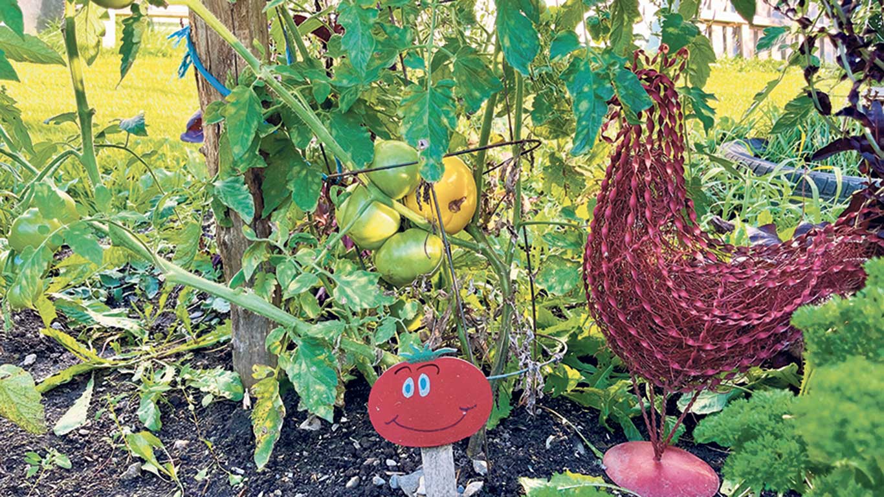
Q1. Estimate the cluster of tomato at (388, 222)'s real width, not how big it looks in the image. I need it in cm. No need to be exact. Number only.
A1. 13

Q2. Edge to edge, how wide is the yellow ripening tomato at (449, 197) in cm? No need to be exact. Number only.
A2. 7

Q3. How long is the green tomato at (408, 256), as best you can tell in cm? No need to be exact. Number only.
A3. 7

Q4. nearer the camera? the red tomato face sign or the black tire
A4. red tomato face sign

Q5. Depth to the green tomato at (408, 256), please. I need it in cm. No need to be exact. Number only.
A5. 113

